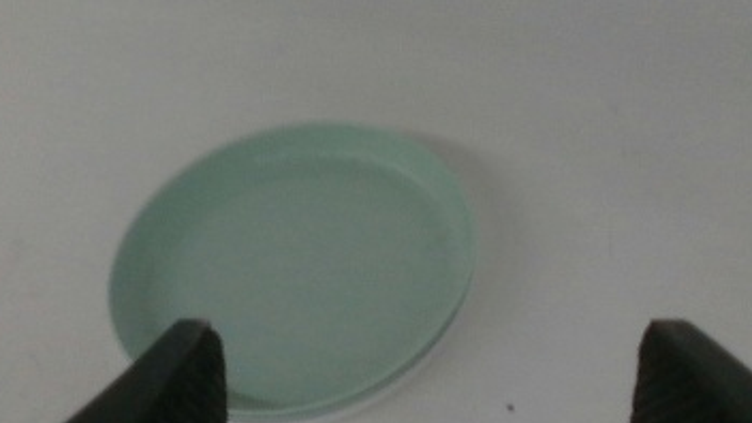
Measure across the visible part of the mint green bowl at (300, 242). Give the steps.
Physical size ≈ 18.4 cm
Opposite edges: (132, 353), (458, 190)
Size in the image = sqrt((458 - 132)^2 + (353 - 190)^2) = 364 px
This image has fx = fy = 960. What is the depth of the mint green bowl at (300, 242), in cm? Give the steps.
Distance = focal length * physical size / size in the image = 960 * 18.4 / 364 = 48.5 cm
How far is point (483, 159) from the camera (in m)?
0.54
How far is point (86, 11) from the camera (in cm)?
68.1
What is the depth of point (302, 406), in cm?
43.6
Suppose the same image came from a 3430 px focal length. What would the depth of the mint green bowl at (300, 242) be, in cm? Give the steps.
Distance = focal length * physical size / size in the image = 3430 * 18.4 / 364 = 173.4 cm
